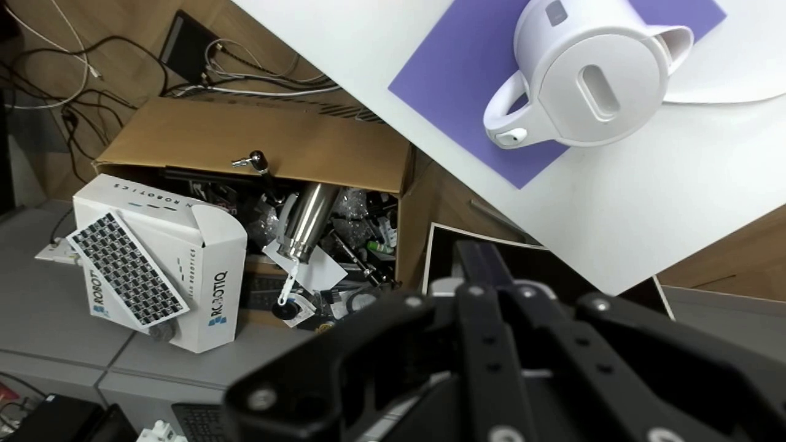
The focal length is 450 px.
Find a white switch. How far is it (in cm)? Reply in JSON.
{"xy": [508, 139], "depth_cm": 47.2}
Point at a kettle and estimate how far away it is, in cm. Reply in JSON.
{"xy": [599, 60], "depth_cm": 40.2}
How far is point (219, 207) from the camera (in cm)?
112.1
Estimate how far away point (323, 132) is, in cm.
118.2
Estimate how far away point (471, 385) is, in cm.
8.2
